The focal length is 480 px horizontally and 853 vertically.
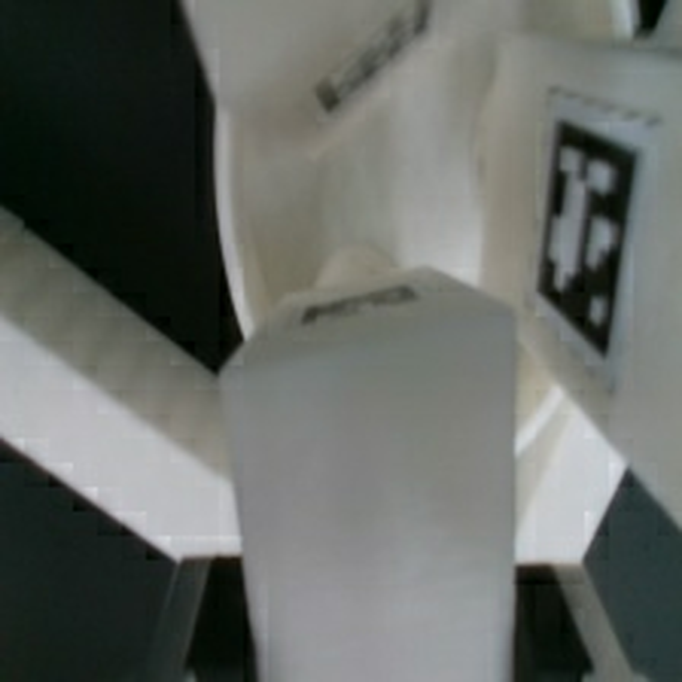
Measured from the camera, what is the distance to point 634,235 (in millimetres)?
75

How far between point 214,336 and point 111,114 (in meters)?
0.048

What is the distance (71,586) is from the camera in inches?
7.10

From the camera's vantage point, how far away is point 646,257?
0.073 metres

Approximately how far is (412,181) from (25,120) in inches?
4.49

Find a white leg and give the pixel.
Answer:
(382, 458)

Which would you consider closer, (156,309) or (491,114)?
(491,114)

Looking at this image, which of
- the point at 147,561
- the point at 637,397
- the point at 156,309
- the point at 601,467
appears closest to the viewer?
the point at 637,397

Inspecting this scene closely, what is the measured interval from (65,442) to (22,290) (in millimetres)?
27

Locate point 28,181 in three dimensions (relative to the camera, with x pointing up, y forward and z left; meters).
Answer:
(0.026, 0.146, 0.096)

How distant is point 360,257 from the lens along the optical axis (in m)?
0.141

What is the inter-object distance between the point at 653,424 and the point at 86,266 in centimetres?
15.1

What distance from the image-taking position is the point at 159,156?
0.475ft

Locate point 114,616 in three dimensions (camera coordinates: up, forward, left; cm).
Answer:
(-6.0, 18.3, 8.8)

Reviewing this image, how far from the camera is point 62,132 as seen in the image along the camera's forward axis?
143 millimetres

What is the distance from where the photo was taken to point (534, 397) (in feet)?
0.441

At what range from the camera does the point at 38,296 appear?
5.31 inches

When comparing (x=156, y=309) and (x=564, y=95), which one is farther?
(x=156, y=309)
